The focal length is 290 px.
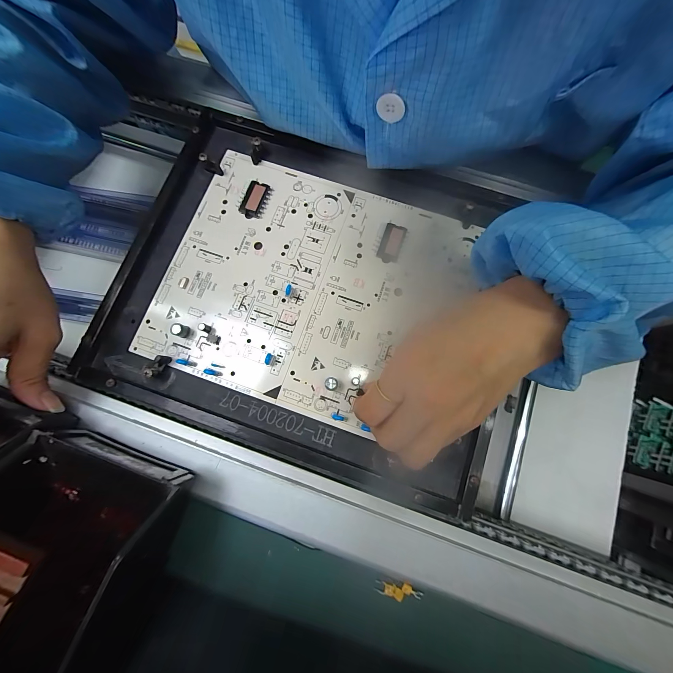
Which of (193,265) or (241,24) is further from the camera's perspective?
(193,265)

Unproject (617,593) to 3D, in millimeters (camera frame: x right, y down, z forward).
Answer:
(197, 180, 201)

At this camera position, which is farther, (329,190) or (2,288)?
(329,190)

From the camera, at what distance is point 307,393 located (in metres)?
0.233

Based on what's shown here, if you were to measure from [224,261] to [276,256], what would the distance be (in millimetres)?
46

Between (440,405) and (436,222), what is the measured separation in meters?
0.178

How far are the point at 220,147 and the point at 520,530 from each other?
439 mm

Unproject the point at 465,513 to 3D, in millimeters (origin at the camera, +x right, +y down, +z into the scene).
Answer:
(92, 127, 205)

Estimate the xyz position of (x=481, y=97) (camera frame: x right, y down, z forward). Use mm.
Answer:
(93, -154, 184)

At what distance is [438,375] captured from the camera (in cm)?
15.8

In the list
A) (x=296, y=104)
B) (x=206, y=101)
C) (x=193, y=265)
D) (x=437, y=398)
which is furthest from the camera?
(x=206, y=101)

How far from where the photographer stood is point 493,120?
0.629 feet

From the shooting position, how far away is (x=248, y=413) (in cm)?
23.0

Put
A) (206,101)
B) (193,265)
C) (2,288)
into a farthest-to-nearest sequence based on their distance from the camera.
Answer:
1. (206,101)
2. (193,265)
3. (2,288)

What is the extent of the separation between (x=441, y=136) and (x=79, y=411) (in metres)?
0.338

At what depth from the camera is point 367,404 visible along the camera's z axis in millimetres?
180

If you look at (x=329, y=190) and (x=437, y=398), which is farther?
(x=329, y=190)

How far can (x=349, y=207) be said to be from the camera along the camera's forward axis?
0.264m

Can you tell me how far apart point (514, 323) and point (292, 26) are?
219mm

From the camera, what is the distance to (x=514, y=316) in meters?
0.166

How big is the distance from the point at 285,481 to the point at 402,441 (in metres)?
0.102

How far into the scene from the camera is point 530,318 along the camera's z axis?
164 mm

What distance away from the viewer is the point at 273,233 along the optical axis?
26.1 cm
